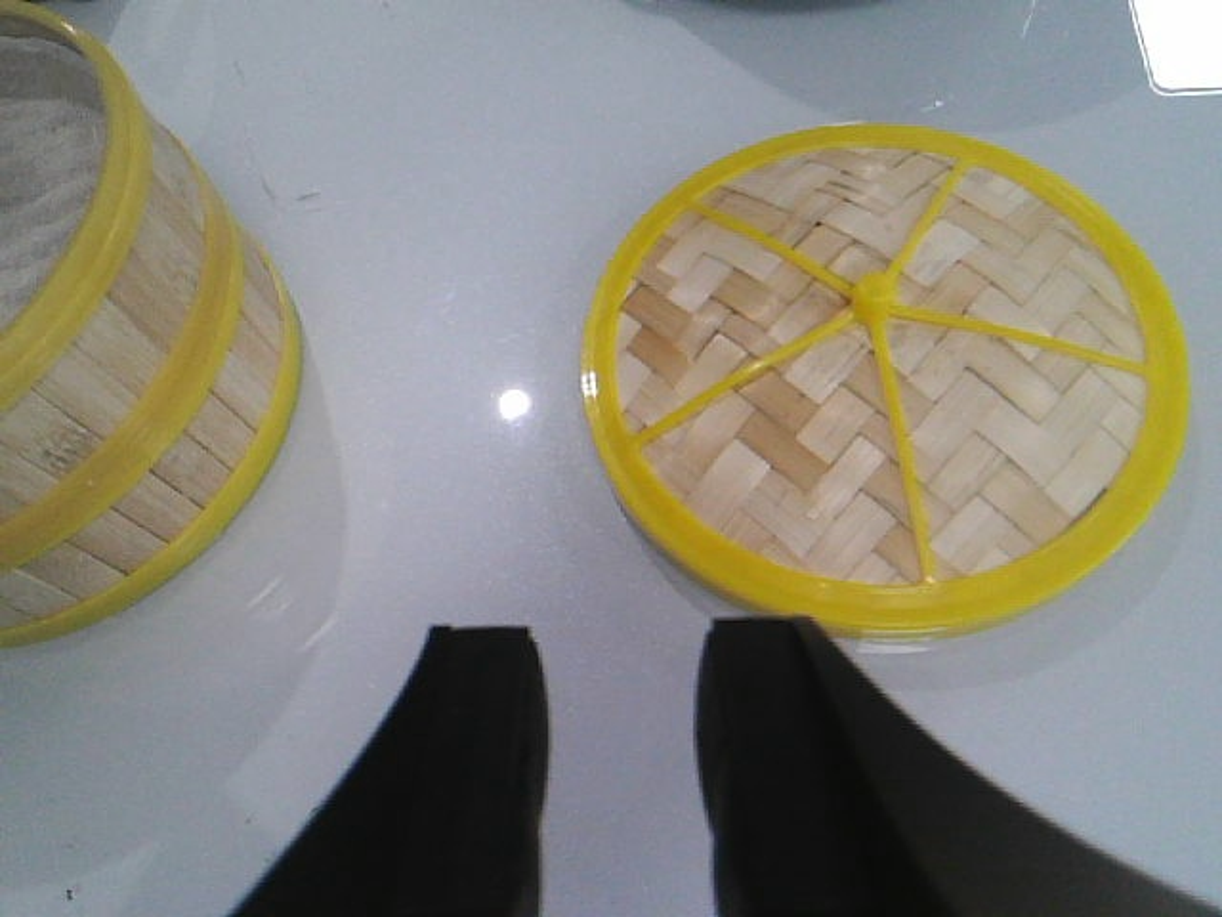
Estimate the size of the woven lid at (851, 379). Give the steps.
Actual size ~ 21.7 cm
Edge pixels: (583, 379), (1184, 379)
Apparent size = 1184 - 583 = 601 px
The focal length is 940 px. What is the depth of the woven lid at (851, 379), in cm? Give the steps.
Depth = focal length * actual size / apparent size = 940 * 21.7 / 601 = 33.9 cm
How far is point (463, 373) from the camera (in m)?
0.402
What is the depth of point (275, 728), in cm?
34.2
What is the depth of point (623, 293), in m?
0.385
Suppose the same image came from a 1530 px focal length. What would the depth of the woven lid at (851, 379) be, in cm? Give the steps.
Depth = focal length * actual size / apparent size = 1530 * 21.7 / 601 = 55.2 cm
